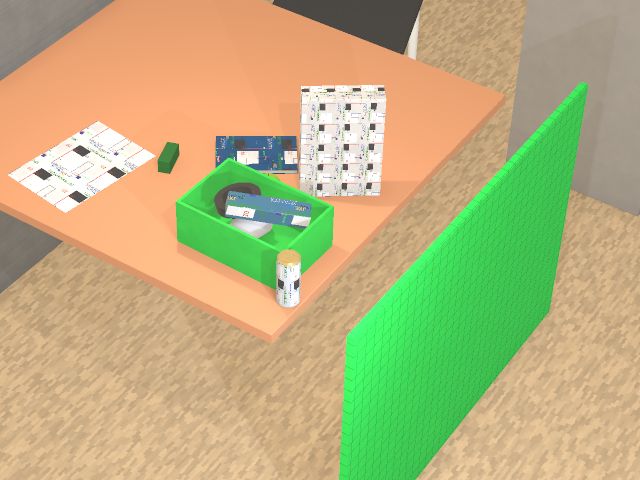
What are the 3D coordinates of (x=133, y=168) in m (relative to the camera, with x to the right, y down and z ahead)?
(-0.457, -0.175, 3.810)

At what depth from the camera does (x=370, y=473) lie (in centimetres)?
364.6

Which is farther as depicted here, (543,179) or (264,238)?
(543,179)

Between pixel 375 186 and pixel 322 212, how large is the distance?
228mm

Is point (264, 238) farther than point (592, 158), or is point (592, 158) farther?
point (592, 158)

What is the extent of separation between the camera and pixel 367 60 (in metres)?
4.182

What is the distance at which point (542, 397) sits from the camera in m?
4.201

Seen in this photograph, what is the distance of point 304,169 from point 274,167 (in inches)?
5.58

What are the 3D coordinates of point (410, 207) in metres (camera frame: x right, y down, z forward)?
(0.278, -0.100, 4.783)

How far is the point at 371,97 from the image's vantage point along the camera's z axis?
3569mm

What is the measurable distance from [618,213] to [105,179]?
5.777 ft

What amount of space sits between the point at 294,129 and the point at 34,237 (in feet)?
3.183

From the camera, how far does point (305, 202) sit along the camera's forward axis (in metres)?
3.576

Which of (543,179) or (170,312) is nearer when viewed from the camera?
(543,179)

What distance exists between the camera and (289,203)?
352.2cm

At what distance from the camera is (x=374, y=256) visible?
4.609 m

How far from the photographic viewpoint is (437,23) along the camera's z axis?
555.0 centimetres
